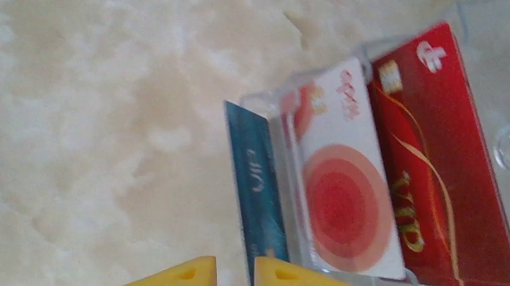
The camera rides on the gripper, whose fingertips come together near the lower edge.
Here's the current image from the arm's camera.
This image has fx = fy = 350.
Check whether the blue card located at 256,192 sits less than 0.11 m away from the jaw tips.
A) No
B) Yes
B

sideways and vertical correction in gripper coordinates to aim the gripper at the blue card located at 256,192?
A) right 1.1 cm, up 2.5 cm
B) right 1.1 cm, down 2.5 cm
B

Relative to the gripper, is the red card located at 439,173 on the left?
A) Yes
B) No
B

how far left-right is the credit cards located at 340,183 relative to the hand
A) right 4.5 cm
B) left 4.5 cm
A

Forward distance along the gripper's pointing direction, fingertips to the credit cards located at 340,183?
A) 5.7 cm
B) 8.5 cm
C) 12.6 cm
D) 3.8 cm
A

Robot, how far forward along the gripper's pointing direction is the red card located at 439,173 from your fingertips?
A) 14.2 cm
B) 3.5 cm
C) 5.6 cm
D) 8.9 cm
B

